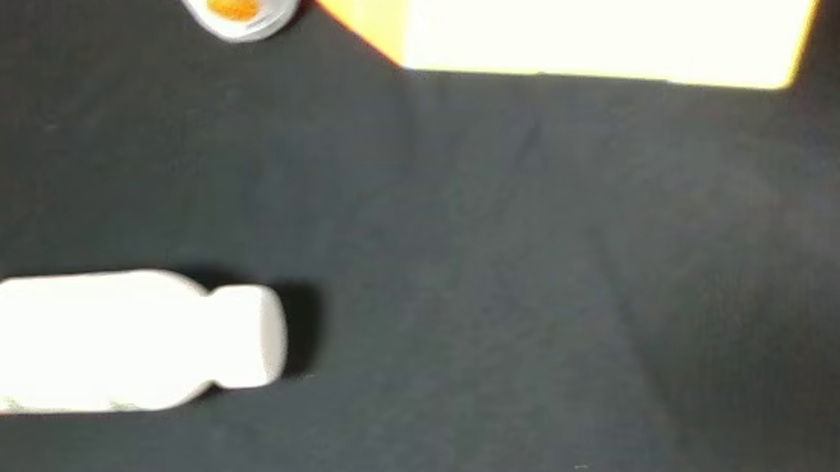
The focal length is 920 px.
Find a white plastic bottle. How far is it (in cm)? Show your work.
Location: (128, 340)
Edges: (90, 274), (94, 411)
Size in the image = sqrt((94 - 90)^2 + (411 - 274)^2) = 137 px
Actual size: about 5.6 cm
Distance = focal length * actual size / size in the image = 920 * 5.6 / 137 = 37.6 cm
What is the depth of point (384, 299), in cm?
39.4
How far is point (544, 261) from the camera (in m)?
0.381
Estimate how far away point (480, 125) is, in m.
0.399
